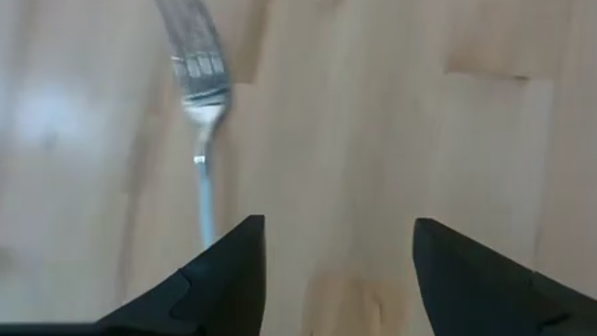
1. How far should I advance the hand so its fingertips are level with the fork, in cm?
Ignoring sideways offset, the fork is ahead of the fingertips along the gripper's pointing direction by 12.9cm.
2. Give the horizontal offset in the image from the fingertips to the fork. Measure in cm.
To line the gripper up with the fork, it needs to move 6.3cm left.
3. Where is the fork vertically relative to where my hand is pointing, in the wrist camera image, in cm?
Measured in the wrist cam image, the fork's vertical distance from the end effector's aim line is 2.0cm up.
